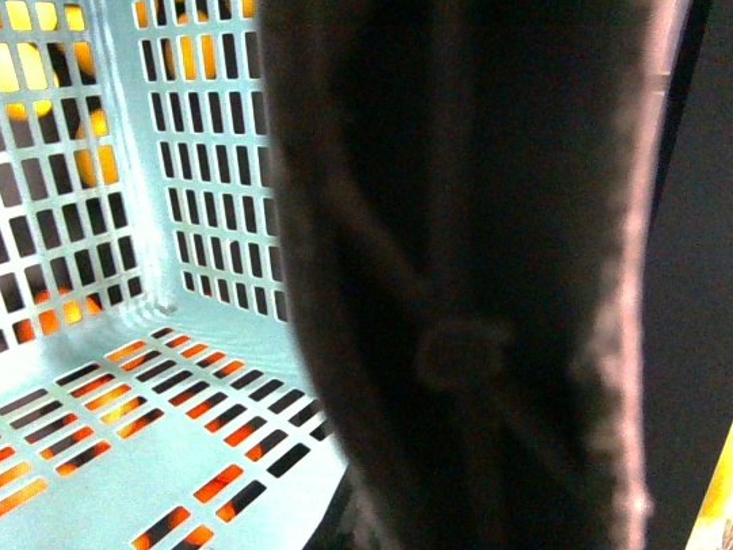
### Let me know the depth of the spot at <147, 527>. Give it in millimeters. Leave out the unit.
211

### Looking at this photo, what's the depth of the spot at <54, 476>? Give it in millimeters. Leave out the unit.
235

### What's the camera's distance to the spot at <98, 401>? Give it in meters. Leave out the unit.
0.290

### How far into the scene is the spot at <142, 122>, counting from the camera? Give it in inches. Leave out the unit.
11.8

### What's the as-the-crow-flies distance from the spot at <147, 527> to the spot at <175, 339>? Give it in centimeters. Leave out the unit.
13.1

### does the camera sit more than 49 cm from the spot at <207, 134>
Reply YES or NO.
NO

